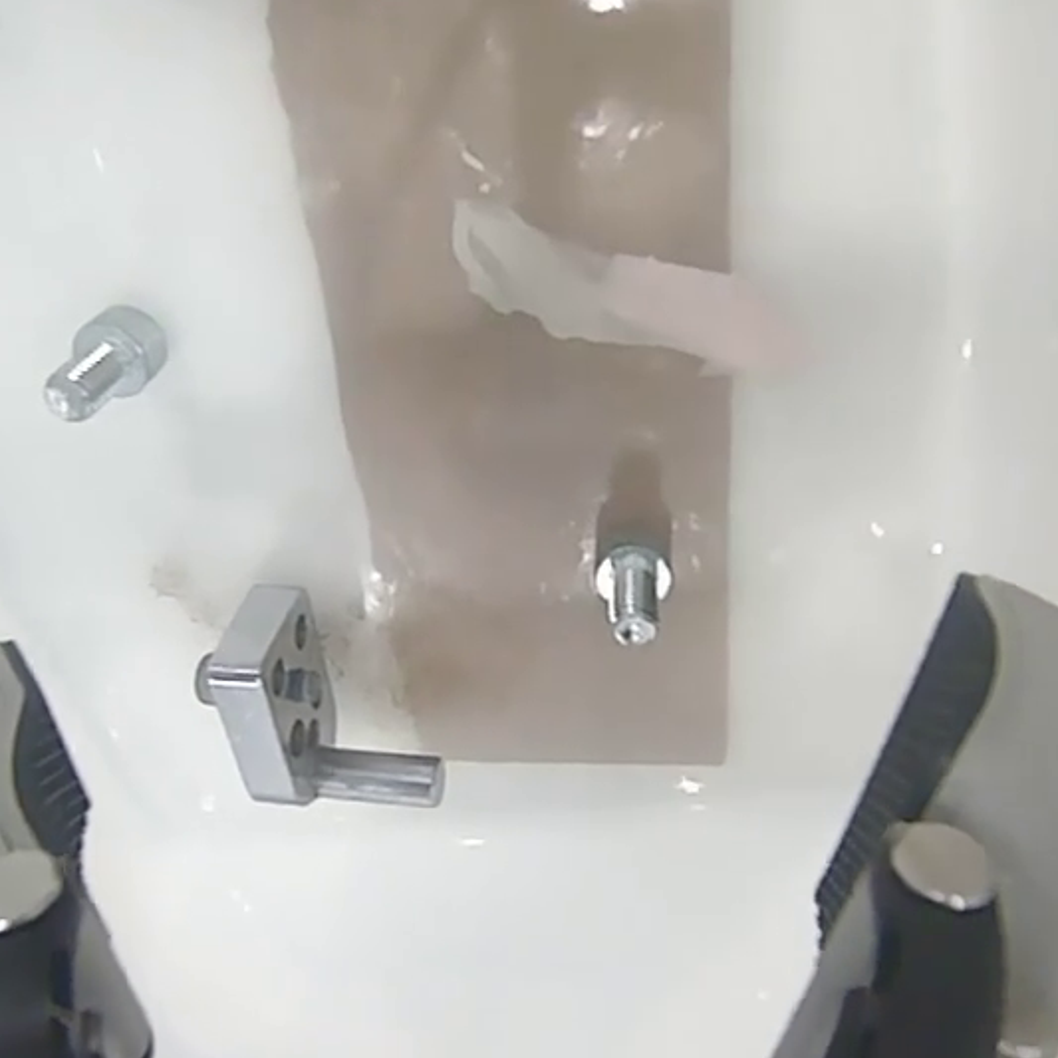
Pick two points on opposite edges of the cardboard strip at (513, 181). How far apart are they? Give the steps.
Actual size ≈ 5.8 cm
Edge pixels: (302, 181), (727, 181)
Size in the image = 727 - 302 = 425 px
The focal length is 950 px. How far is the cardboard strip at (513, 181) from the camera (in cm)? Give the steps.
Depth = focal length · actual size / size in the image = 950 · 5.8 / 425 = 13.0 cm
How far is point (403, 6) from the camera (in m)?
0.12
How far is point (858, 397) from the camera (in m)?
0.14
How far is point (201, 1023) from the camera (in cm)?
28.8
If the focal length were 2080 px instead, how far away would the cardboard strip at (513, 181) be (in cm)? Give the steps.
Depth = focal length · actual size / size in the image = 2080 · 5.8 / 425 = 28.4 cm
